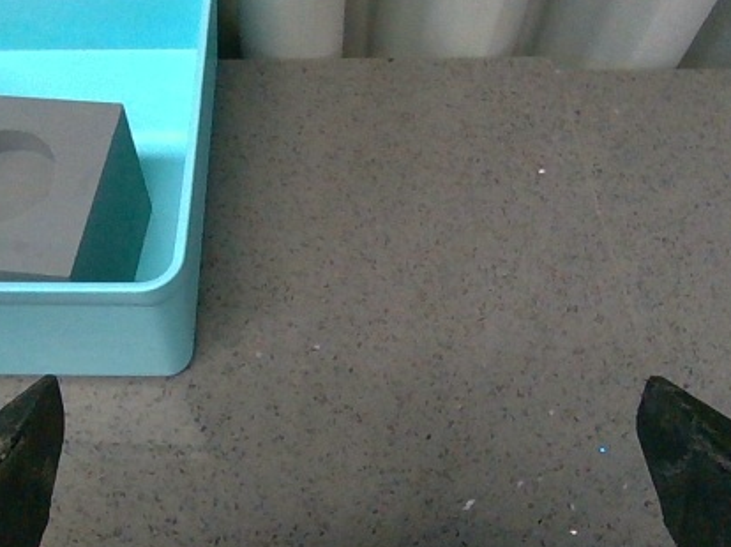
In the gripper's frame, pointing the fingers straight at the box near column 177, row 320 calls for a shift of 4.8 centimetres to the left and 9.6 centimetres down.
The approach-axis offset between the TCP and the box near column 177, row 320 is 14.6 centimetres.
